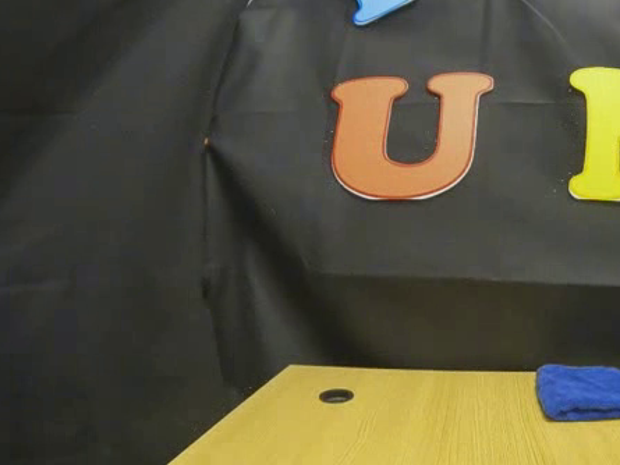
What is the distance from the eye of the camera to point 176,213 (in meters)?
0.869

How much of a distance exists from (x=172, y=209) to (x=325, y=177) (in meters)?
0.309

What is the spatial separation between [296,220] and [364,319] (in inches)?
10.00

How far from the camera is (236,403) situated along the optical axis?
90.1cm

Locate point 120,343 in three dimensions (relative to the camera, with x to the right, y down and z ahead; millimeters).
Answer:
(-360, 189, 741)

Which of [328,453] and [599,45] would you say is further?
[599,45]

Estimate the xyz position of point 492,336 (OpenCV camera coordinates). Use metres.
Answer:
(0.313, 0.203, 0.702)

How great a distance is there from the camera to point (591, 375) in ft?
1.782

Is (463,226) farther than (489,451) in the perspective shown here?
Yes

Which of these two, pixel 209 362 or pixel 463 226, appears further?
pixel 209 362

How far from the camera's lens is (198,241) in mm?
906

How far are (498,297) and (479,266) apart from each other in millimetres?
69

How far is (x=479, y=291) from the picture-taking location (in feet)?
2.347

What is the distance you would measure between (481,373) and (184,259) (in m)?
0.621

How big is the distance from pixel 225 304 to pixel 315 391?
32.1 centimetres

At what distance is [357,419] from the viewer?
551 millimetres

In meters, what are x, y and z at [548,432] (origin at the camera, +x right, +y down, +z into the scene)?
(0.284, 0.282, 0.440)

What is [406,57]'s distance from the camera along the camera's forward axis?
847 millimetres

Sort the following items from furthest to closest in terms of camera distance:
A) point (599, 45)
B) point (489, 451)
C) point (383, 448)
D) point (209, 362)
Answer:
point (209, 362) → point (599, 45) → point (383, 448) → point (489, 451)

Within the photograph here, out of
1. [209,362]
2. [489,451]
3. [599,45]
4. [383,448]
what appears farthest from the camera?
[209,362]

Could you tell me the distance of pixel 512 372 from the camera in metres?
0.680

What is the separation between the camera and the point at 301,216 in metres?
0.875

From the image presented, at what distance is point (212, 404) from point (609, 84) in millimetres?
1047
